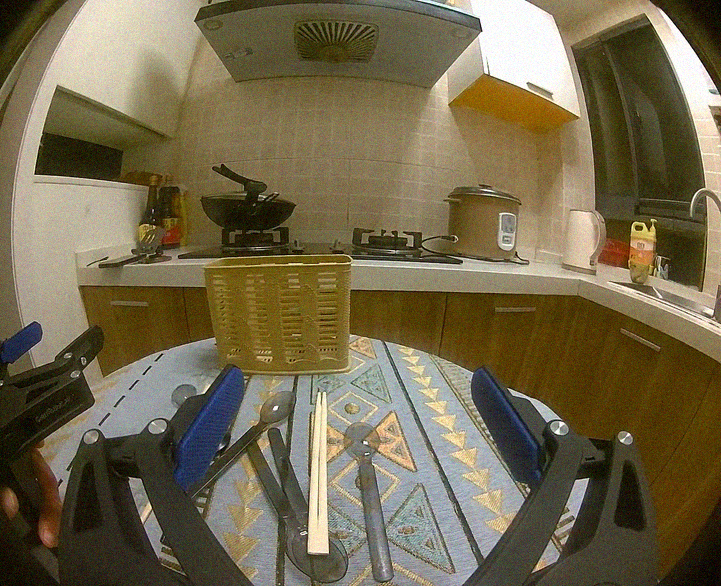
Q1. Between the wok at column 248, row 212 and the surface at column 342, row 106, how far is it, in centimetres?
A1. 68

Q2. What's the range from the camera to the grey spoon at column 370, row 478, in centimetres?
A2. 19

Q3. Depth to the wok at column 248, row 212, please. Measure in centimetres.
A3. 70

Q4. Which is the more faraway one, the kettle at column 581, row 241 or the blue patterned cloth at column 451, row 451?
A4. kettle

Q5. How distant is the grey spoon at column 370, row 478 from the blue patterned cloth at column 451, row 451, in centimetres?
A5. 8

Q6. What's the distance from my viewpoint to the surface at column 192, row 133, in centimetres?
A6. 93

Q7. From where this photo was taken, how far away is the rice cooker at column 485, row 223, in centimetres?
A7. 82

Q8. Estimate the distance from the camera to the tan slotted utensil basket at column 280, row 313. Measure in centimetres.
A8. 33

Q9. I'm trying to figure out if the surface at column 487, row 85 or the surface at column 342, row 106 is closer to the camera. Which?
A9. surface at column 487, row 85

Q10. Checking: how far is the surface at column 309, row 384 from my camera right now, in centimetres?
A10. 33

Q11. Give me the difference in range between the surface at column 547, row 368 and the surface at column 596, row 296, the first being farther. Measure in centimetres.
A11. 16

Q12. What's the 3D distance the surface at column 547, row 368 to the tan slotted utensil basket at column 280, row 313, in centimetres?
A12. 84

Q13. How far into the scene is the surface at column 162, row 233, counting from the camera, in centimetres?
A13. 55

